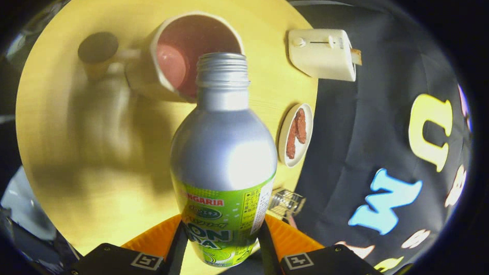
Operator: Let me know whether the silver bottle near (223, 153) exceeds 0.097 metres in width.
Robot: Nope.
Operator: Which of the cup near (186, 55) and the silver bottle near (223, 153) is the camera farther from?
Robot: The cup.
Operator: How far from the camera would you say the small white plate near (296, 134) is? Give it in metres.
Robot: 0.471 metres.
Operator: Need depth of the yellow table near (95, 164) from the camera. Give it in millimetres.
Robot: 180 millimetres.
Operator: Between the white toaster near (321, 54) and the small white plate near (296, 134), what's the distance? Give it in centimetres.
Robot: 27.7 centimetres.
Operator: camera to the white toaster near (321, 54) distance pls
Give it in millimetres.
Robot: 284 millimetres.
